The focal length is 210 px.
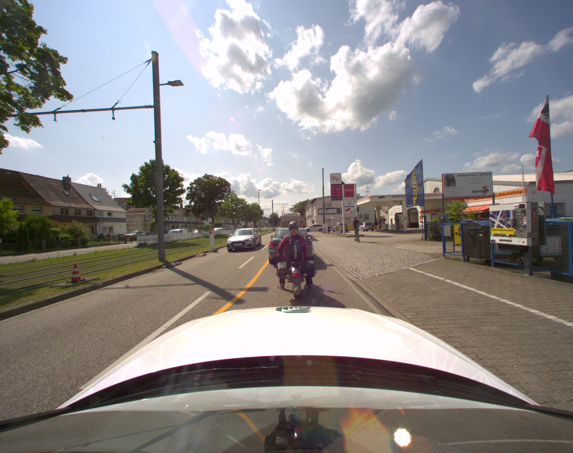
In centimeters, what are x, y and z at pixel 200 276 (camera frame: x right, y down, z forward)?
(-294, 164, 698)

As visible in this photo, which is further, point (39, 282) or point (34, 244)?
point (34, 244)

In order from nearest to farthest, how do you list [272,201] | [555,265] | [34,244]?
1. [555,265]
2. [34,244]
3. [272,201]

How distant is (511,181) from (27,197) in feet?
188

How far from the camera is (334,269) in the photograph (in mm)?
7574

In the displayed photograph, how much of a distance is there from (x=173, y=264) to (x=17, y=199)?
33852 mm

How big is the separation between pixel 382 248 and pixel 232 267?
7.96 meters

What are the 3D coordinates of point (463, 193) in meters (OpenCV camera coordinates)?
(6.66, -1.21, 8.25)

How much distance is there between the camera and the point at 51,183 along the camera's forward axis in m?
33.4

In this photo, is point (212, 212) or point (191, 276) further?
point (212, 212)

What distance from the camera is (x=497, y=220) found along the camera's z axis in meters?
5.76

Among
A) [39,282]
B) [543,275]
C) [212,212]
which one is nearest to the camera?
[543,275]

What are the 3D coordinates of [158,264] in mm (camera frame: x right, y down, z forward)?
(-5714, 1686, 9310)

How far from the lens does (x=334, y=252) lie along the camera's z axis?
11285 millimetres

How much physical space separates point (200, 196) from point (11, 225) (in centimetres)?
2170

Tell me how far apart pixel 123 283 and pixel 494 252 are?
11.3 metres

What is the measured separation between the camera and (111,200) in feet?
140

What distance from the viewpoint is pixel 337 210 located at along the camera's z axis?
49679 millimetres

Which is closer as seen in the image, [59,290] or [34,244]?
[59,290]

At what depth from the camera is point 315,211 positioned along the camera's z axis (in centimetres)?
5235

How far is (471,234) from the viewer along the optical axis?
277 inches

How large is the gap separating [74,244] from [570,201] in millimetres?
50470

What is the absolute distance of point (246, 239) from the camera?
14442 mm
